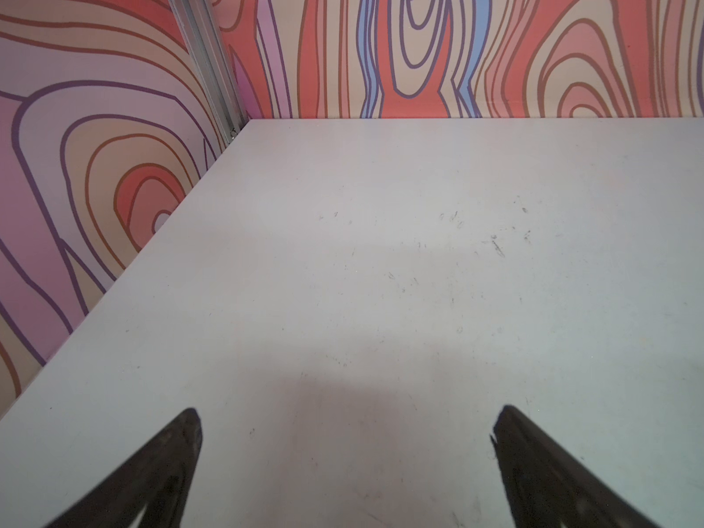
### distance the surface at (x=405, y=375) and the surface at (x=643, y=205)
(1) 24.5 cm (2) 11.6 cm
1

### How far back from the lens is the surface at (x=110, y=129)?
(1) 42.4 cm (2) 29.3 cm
2

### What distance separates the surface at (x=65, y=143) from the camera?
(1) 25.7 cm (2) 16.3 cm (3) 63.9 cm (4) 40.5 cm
1

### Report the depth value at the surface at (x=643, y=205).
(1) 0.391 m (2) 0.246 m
2

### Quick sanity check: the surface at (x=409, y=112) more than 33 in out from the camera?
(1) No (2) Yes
1

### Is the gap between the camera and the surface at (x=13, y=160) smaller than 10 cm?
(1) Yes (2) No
2

